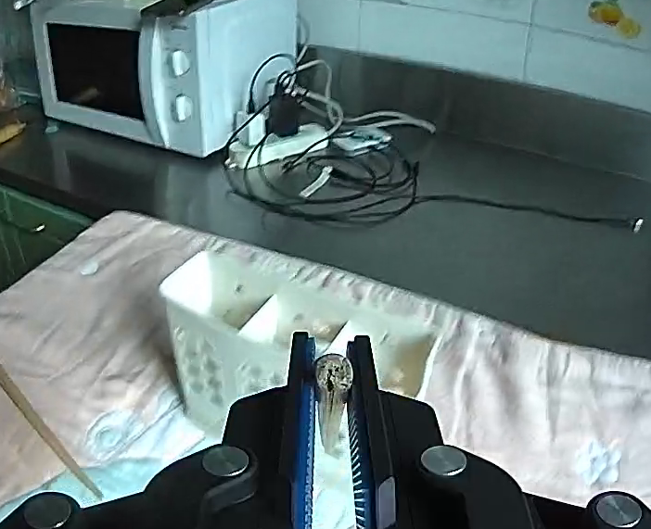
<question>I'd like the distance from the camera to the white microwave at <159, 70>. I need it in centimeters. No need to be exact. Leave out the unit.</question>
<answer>83</answer>
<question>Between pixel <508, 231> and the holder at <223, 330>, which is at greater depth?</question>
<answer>pixel <508, 231></answer>
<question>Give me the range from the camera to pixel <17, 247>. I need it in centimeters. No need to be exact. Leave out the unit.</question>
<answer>99</answer>
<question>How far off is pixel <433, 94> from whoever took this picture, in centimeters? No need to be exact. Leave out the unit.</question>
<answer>103</answer>
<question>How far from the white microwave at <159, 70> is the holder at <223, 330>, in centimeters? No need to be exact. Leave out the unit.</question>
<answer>60</answer>
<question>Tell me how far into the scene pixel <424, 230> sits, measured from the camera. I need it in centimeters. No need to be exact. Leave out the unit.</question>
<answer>77</answer>
